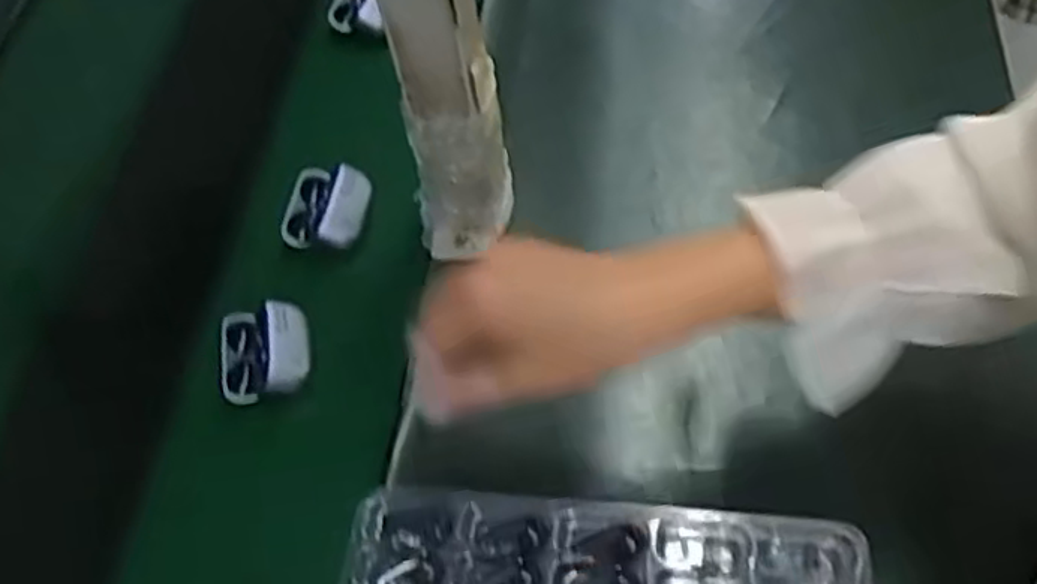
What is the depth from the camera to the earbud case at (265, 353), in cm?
57.2
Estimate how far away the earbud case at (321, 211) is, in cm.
63.4
